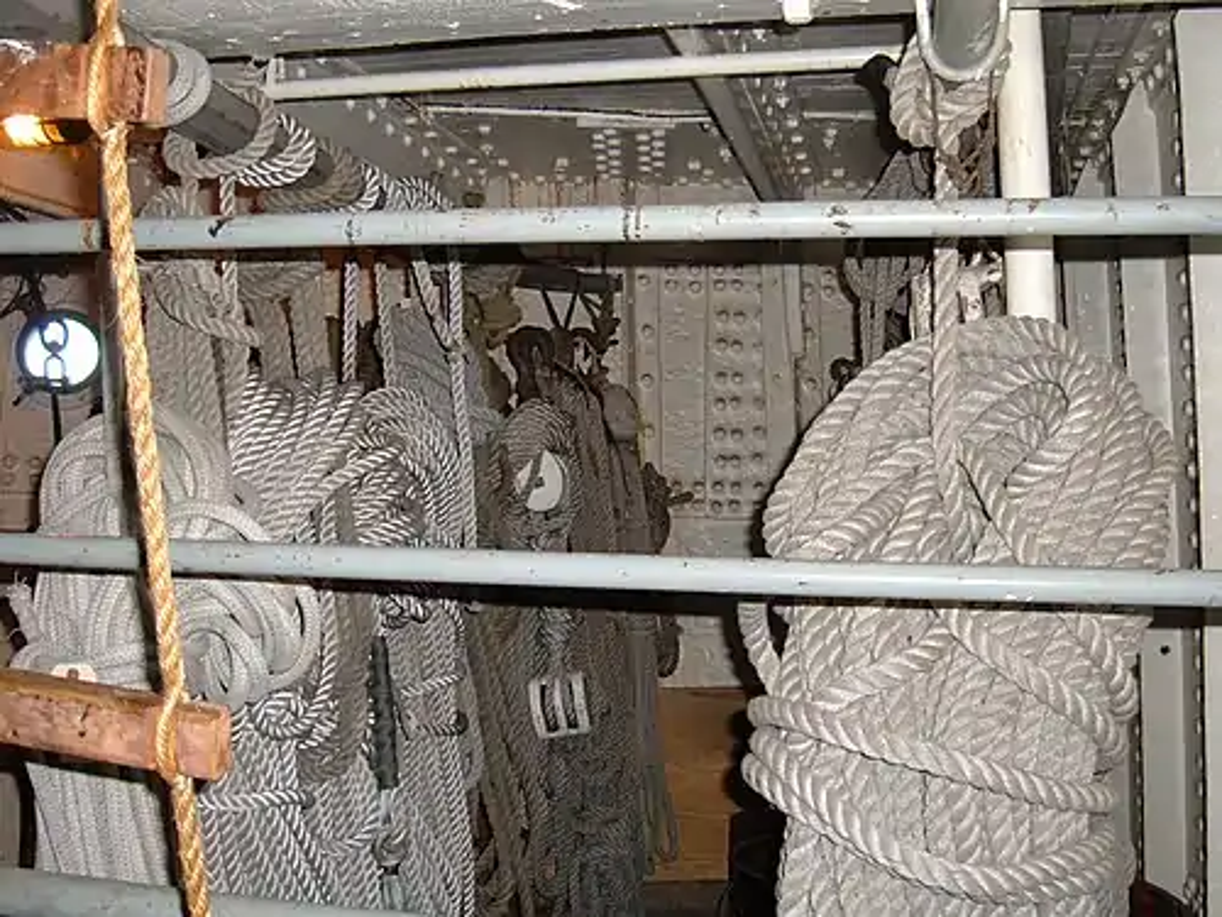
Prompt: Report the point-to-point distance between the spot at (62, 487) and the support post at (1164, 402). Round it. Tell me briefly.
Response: 7 feet

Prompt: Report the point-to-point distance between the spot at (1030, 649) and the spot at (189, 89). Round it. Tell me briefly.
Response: 5 feet

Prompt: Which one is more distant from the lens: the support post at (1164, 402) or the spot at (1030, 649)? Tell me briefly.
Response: The support post at (1164, 402) is further away.

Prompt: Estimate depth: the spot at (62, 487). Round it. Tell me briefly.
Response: I'd say 10 feet.

